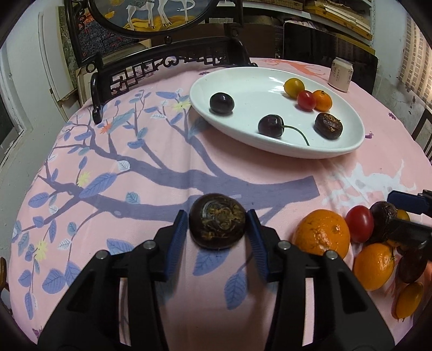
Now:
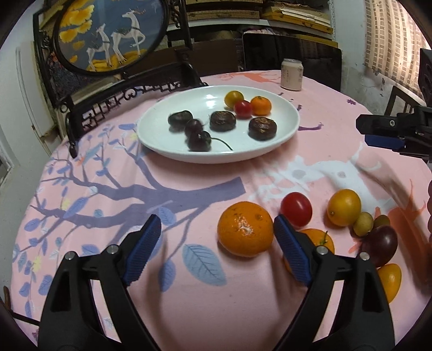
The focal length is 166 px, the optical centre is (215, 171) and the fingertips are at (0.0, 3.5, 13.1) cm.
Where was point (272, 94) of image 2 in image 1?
[331, 91]
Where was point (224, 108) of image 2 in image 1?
[282, 95]
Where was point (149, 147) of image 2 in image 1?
[211, 121]
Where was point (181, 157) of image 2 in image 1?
[252, 141]
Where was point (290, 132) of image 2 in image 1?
[360, 138]
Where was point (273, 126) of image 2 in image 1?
[340, 126]
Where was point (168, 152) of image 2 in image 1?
[239, 132]
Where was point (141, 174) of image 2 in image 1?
[196, 155]
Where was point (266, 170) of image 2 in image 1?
[336, 174]
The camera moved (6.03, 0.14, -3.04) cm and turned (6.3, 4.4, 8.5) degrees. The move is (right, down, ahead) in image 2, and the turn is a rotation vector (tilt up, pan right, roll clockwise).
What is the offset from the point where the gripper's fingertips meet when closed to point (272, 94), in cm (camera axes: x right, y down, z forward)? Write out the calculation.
In image 1: (331, 91)
Lens distortion: too large to triangulate
Depth by eye ~ 28.5 cm
Right of the camera ~ 11.1 cm
Down from the camera ~ -15.0 cm
Offset = (right, down, depth) - fingertips = (11.1, -15.0, 28.5) - (0.0, 3.5, 13.1) = (11.1, -18.5, 15.4) cm
Between the fingers? no
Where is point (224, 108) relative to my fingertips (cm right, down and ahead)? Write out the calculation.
In image 1: (282, 95)
Lens distortion: too large to triangulate
Depth by eye ~ 30.3 cm
Right of the camera ~ 1.6 cm
Down from the camera ~ -12.0 cm
Offset = (right, down, depth) - fingertips = (1.6, -12.0, 30.3) - (0.0, 3.5, 13.1) = (1.6, -15.5, 17.2) cm
Between the fingers? no
